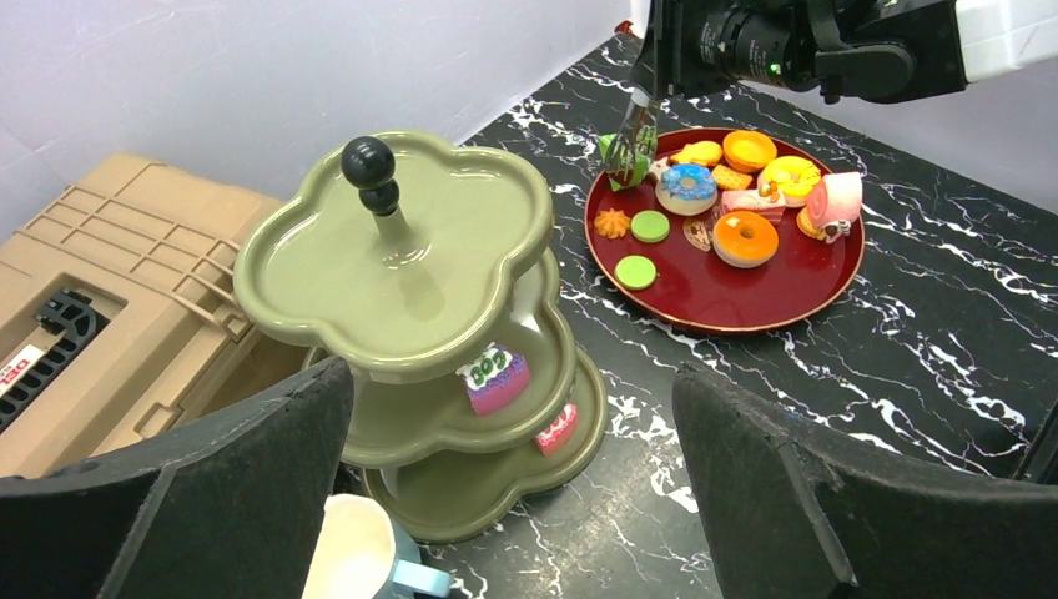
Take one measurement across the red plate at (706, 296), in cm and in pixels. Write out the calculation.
Real size ≈ 27.5 cm
Edges: (588, 240), (846, 287)
Size in the image = √((846 − 588)² + (287 − 240)²) = 262 px
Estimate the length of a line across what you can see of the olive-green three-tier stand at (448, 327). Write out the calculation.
Real size ≈ 33.2 cm
Edges: (333, 152), (553, 487)
Size in the image = √((553 − 333)² + (487 − 152)²) = 401 px
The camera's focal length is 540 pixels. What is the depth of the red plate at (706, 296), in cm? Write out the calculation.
Distance = focal length × real size ÷ size in the image = 540 × 27.5 ÷ 262 = 56.7 cm
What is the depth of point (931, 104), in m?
0.635
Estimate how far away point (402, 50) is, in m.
0.658
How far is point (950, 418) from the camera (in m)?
0.484
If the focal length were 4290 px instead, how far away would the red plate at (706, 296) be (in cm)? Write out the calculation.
Distance = focal length × real size ÷ size in the image = 4290 × 27.5 ÷ 262 = 450.3 cm
